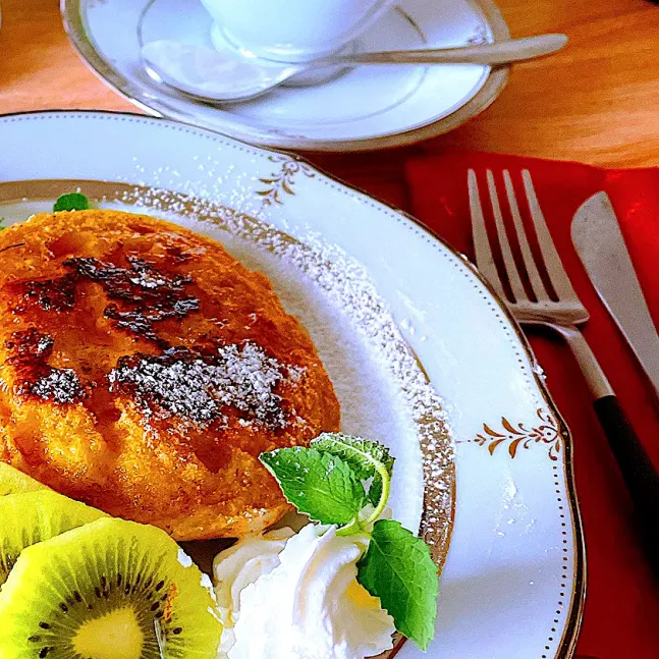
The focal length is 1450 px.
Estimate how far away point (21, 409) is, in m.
0.324
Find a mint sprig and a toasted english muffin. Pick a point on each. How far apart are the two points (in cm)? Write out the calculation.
Mint sprig: pixel (342, 506), depth ≈ 30.2 cm
Toasted english muffin: pixel (126, 369), depth ≈ 33.2 cm
Difference in the image plane ≈ 5.3 cm
Depth difference = 33.2 - 30.2 = 3.0 cm
Straight-line distance = √(difference in the image plane² + depth difference²) = √(5.3² + 3.0²) = 6.1 cm
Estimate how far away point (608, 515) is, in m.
0.340
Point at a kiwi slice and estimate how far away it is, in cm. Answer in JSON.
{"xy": [102, 644], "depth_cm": 29.2}
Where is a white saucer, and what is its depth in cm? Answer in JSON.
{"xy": [287, 114], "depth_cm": 42.9}
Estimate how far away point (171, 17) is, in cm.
46.7
